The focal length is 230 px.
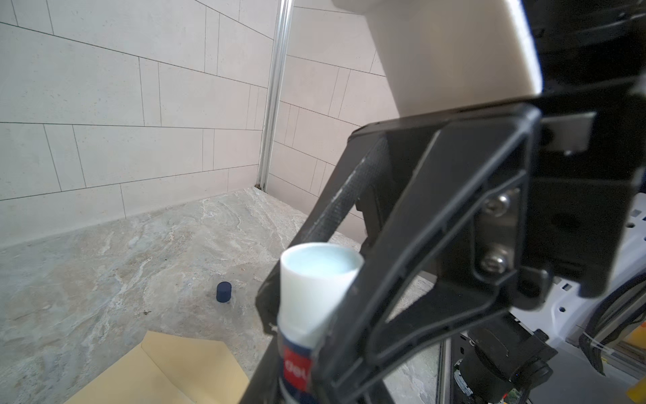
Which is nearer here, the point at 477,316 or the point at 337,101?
the point at 477,316

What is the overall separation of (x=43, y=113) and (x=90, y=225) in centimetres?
22.5

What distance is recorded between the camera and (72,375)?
27.3 cm

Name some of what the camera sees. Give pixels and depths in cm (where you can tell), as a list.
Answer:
- uncapped glue stick (315, 286)
- small dark blue cap (224, 292): 40.3 cm

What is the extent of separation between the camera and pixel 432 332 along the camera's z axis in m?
0.075

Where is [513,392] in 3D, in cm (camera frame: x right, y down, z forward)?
(31.0, 25.3, 34.5)

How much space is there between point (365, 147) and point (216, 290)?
39.4 centimetres

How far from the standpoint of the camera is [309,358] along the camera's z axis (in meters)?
0.062

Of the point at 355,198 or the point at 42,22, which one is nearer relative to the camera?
the point at 355,198

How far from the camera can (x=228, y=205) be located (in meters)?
0.702

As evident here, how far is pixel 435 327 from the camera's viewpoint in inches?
2.87

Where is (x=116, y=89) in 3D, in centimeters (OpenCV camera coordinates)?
(-40.1, -24.1, 46.3)

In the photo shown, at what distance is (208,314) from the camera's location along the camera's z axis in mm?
384

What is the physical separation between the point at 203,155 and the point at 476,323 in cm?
74.2

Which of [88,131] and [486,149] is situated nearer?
[486,149]

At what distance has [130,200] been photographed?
22.18 inches

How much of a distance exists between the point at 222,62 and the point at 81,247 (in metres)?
0.525

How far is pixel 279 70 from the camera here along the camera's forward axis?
2.483 ft
